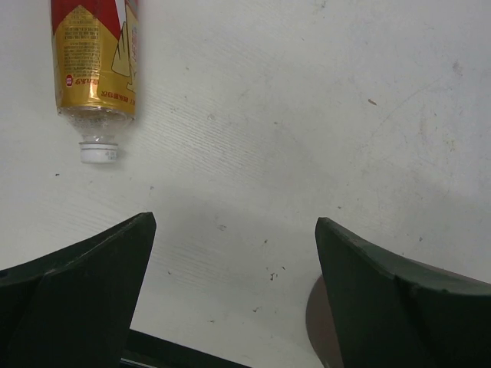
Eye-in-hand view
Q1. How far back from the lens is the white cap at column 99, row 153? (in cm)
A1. About 25.9 centimetres.

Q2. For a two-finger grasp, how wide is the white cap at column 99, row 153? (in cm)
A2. 1.7 centimetres wide.

